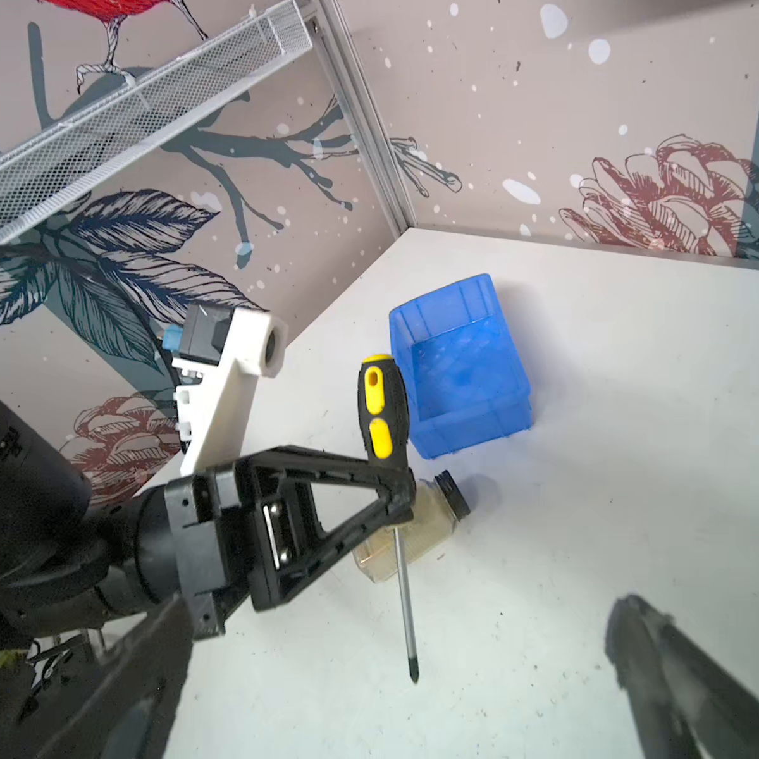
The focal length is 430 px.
The approach depth from the fingertips to the screwdriver is about 13 cm.
